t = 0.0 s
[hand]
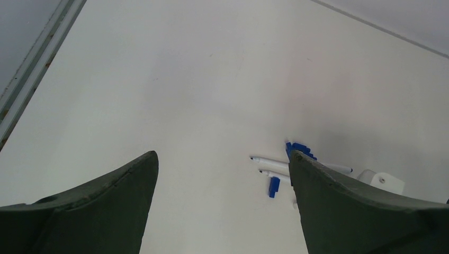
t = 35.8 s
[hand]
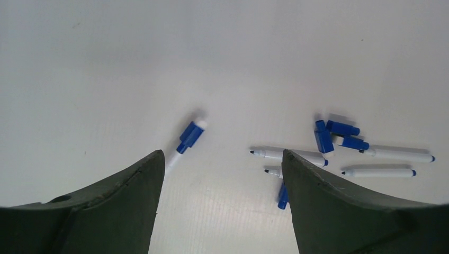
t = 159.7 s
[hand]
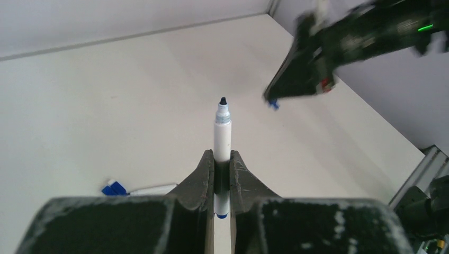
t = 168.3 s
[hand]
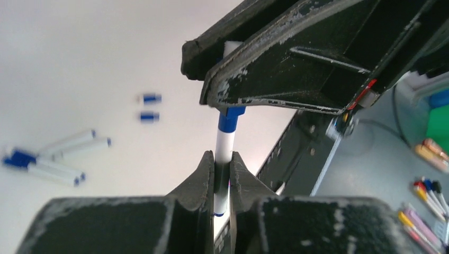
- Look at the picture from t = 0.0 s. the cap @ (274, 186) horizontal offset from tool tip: 3 inches to the right
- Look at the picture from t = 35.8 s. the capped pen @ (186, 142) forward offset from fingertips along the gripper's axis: 2 inches
